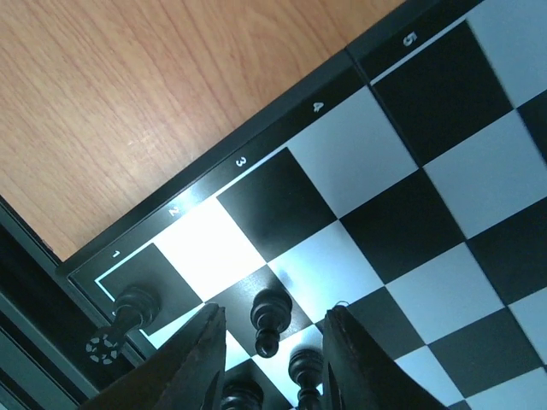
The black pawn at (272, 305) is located 31 mm from the end effector's fingertips.
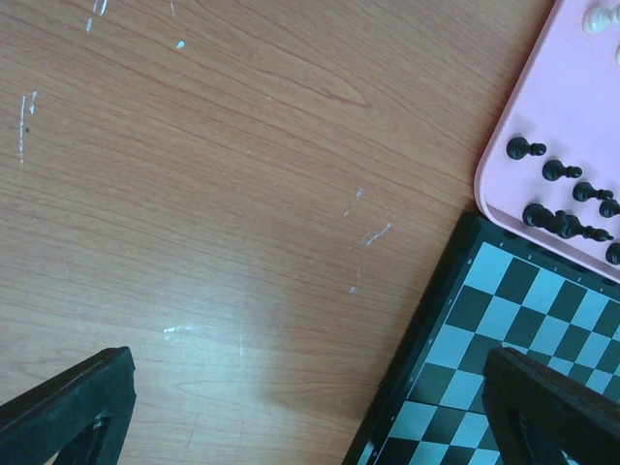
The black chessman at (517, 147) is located 238 mm from the end effector's fingertips.
